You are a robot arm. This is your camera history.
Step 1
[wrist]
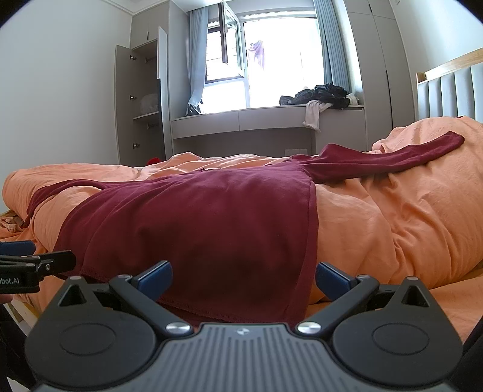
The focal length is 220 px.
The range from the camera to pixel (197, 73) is 2183 mm.
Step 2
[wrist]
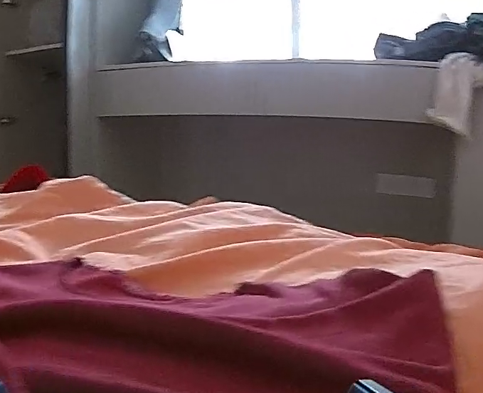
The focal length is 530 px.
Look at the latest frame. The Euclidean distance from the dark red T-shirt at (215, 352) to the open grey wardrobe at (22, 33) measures 2434 mm.
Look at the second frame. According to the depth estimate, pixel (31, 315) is 244 mm from the camera.
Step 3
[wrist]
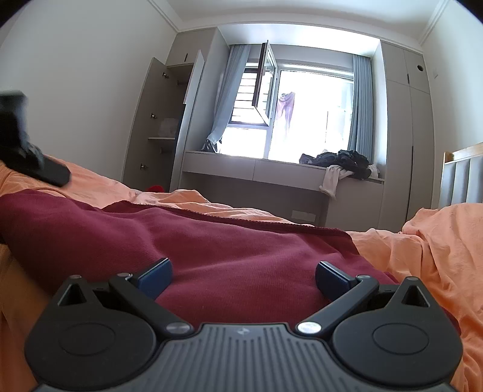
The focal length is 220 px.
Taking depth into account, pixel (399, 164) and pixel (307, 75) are 1695 mm apart.
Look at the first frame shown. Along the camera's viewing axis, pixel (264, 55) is 2365 mm out.
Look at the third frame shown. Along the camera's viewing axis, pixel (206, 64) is 2006 mm out.
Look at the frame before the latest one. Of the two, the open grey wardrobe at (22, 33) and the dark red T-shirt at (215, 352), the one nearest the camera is the dark red T-shirt.
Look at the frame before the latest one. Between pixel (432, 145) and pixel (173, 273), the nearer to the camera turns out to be pixel (173, 273).
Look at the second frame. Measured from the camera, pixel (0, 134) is 2215 mm away.
